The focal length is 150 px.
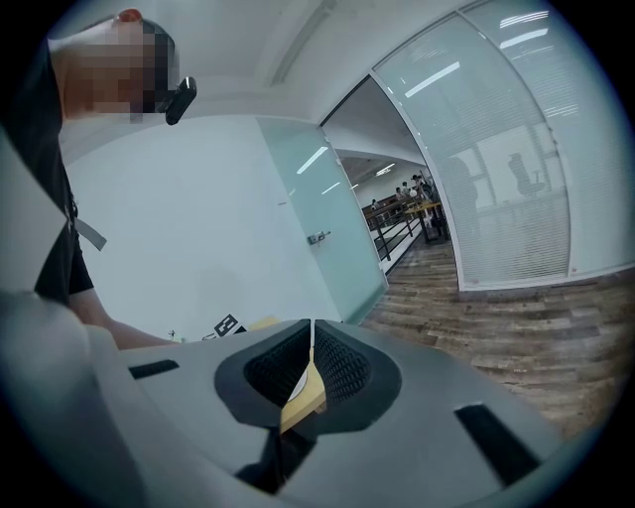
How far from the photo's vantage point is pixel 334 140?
2.105 m

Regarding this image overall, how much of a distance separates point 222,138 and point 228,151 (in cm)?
16.3

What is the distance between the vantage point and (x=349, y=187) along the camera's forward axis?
172.6 cm

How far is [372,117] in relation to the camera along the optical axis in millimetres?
2259

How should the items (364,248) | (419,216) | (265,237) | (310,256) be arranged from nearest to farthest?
(265,237), (310,256), (364,248), (419,216)

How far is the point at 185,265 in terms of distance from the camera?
821 mm

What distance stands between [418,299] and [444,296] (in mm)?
282

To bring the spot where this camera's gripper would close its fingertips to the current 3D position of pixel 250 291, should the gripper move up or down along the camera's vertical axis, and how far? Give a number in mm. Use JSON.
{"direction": "down", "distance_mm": 249}

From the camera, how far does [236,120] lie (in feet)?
3.620

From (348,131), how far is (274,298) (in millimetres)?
3046

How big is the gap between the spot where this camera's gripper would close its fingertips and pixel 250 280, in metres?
1.061

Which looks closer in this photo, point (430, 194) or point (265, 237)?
point (265, 237)

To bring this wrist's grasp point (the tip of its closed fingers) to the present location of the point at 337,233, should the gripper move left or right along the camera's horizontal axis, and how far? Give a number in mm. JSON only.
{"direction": "right", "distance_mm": 236}

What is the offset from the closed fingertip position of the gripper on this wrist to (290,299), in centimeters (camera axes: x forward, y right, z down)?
(106.5, -19.5, 34.5)

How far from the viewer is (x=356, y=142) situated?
2.446 metres

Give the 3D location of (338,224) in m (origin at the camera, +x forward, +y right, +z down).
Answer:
(1.531, 0.244, -0.261)

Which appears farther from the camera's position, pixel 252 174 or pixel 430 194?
pixel 430 194

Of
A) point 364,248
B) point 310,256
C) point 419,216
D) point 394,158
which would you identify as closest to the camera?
point 310,256

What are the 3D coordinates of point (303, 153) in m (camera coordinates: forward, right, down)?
(1.434, -0.128, -1.026)

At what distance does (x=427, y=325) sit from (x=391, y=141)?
360.3 cm

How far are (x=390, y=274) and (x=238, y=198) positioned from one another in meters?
2.276

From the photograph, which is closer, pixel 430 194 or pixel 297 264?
pixel 297 264

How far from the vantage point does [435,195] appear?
216.9 centimetres

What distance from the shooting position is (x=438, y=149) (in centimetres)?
90.5

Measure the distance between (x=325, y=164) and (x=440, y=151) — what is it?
3.775ft

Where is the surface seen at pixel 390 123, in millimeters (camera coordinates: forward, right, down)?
(2406, 1577, -2653)

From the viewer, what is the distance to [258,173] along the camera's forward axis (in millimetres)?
1180
